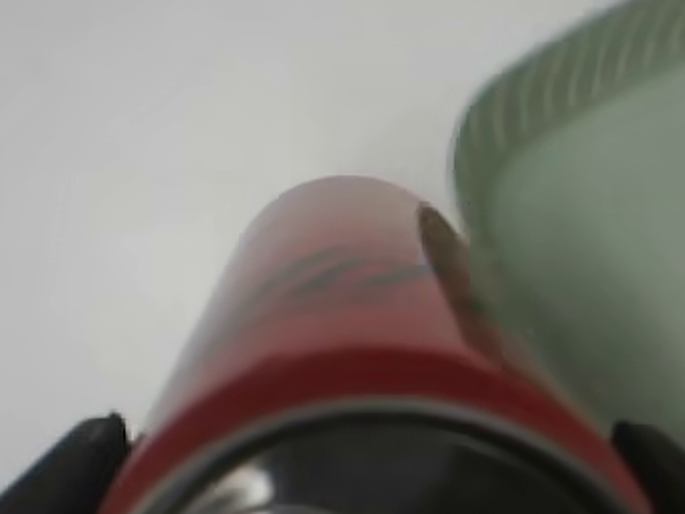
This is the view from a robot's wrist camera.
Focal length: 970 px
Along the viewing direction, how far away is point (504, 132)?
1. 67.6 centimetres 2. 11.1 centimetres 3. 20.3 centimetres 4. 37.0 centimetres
4. 37.0 centimetres
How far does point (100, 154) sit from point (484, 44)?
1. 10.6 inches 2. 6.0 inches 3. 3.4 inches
2. 6.0 inches
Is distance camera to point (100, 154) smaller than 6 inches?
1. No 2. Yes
1. No
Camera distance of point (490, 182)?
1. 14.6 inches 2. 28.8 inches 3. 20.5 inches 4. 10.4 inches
1. 14.6 inches
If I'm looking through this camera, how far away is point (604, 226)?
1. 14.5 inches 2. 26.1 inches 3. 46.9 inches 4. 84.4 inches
1. 14.5 inches
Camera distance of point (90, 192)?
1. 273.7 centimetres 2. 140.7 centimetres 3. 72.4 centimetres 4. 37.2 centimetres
4. 37.2 centimetres
